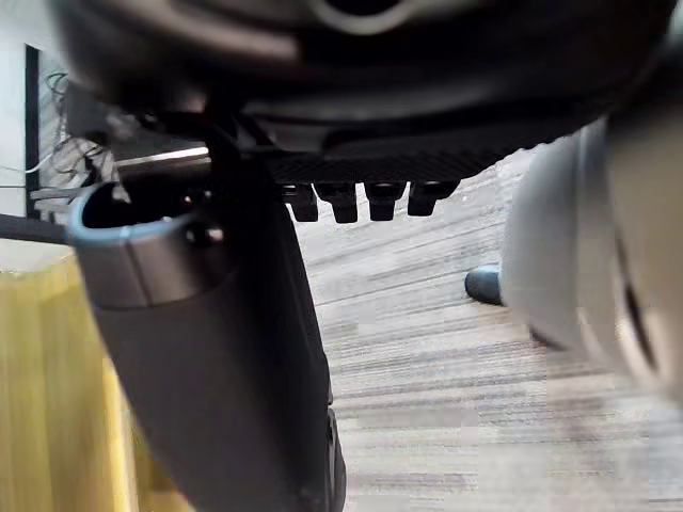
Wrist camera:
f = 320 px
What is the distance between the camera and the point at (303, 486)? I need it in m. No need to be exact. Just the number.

0.07

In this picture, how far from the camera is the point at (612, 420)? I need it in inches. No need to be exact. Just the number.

18

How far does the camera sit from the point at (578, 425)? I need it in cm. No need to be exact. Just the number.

48

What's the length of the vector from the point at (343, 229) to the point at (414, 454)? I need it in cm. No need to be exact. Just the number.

44

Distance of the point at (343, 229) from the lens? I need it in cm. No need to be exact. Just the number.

68

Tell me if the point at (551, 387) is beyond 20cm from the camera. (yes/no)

Yes

